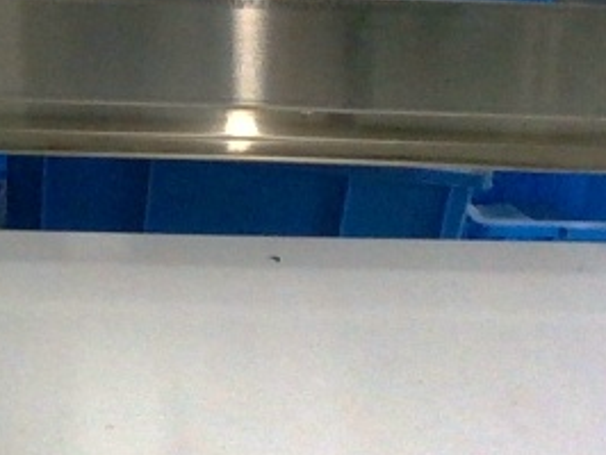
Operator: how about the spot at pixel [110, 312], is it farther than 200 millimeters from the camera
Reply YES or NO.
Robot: YES
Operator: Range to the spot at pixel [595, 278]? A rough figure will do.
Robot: roughly 620 millimeters
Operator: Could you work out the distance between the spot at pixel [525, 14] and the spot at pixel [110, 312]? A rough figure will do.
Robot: roughly 283 millimeters
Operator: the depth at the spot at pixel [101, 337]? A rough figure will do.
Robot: roughly 504 millimeters
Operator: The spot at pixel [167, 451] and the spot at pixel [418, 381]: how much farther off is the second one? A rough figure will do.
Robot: roughly 69 millimeters
